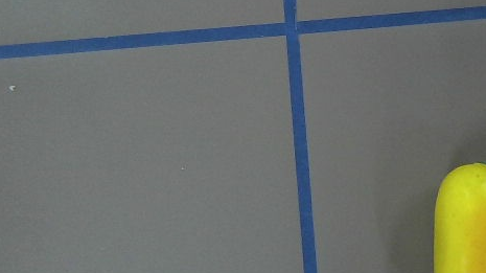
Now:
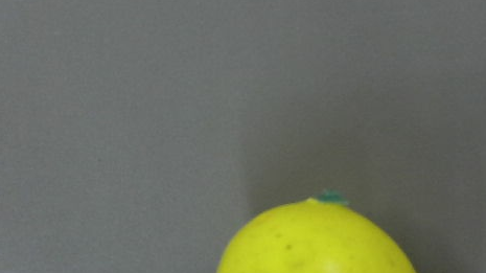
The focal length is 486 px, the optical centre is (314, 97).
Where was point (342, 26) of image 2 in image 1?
[376, 56]
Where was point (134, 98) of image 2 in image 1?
[261, 89]
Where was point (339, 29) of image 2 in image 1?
[375, 57]
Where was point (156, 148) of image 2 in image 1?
[271, 117]
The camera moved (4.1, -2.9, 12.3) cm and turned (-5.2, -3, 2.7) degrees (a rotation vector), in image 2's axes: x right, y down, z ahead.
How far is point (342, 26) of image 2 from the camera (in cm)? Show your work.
Same point in image 1: (376, 56)
Lens distortion: small
Without the rotation = (376, 56) rotated by (5.2, 3, -2.7) degrees = (400, 7)
Disparity in x = 400 - 342 = 58 px
Pixels from centre = 400 - 314 = 86 px
Depth = (focal length × move right - pixels from centre × move ahead) / disparity = (486 × 4.1 - 86 × 12.3) / 58 = (1992.6 - 1057.8) / 58 = 934.8 / 58 = 16.1 cm
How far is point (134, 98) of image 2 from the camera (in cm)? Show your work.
Same point in image 1: (261, 89)
Lens distortion: small
Without the rotation = (261, 89) rotated by (5.2, 3, -2.7) degrees = (285, 47)
Disparity in x = 285 - 134 = 151 px
Pixels from centre = 285 - 314 = -29 px
Depth = (focal length × move right - pixels from centre × move ahead) / disparity = (486 × 4.1 - (-29) × 12.3) / 151 = (1992.6 - (-356.7)) / 151 = 2349.3 / 151 = 15.6 cm
